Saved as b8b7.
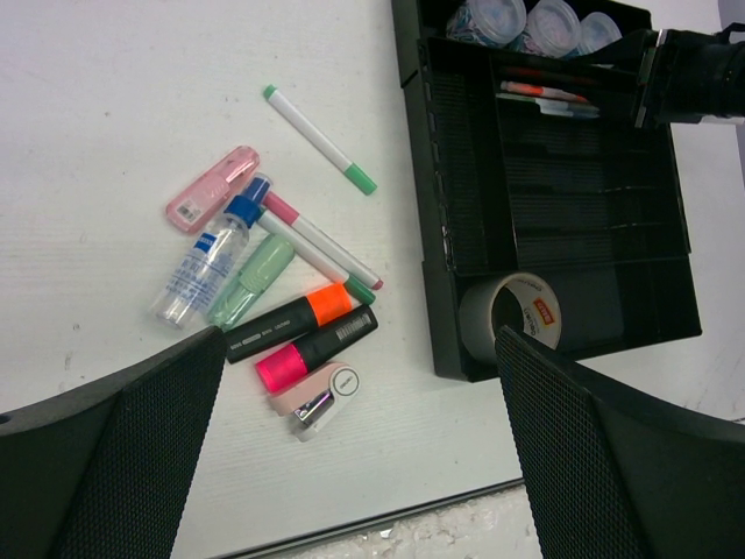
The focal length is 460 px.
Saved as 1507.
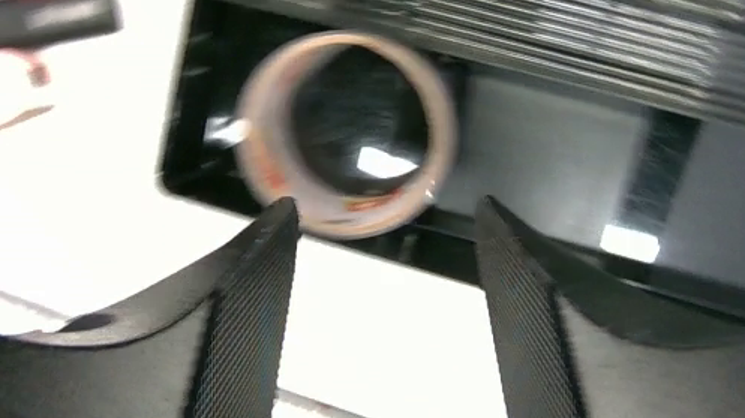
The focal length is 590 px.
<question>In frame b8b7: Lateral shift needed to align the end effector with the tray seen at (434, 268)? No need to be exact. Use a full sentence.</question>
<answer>The left-right offset of the tray seen at (434, 268) with respect to the end effector is 6 cm right.</answer>
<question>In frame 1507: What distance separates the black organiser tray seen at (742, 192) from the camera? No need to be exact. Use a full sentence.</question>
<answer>The distance between the lens and the black organiser tray seen at (742, 192) is 26 cm.</answer>
